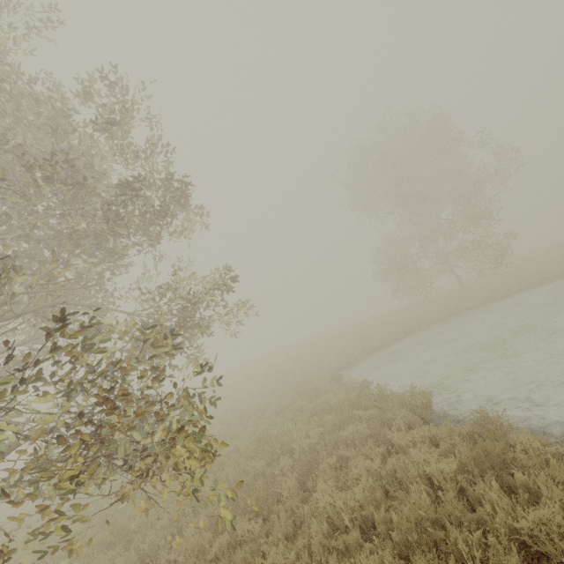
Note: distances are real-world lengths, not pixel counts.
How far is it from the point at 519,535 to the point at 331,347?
19.6 m

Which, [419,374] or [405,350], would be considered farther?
[405,350]

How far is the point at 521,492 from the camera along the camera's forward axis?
358cm

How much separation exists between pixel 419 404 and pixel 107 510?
9.48 metres

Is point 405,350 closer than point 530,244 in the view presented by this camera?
Yes

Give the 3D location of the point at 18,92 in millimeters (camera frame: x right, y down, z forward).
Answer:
(-5491, -3951, 5867)

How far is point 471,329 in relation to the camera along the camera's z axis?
14352 millimetres

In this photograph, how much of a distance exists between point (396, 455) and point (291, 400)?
22.5ft

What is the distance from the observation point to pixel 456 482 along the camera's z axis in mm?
4777

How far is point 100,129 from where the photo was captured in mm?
5422

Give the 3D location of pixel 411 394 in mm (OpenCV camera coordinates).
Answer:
(3603, 3136, 7871)

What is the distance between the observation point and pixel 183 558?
198 inches

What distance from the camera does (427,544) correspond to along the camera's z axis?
3701 mm

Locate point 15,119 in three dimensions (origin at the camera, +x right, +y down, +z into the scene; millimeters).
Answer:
(-6499, -3964, 6875)

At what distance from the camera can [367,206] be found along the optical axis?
27.9m

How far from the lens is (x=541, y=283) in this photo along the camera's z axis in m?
17.7

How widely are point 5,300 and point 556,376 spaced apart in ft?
42.8

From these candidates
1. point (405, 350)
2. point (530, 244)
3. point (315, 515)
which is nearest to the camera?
point (315, 515)

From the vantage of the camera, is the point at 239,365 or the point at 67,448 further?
the point at 239,365

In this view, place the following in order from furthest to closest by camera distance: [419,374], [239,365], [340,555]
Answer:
1. [239,365]
2. [419,374]
3. [340,555]

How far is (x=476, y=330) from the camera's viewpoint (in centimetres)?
1372
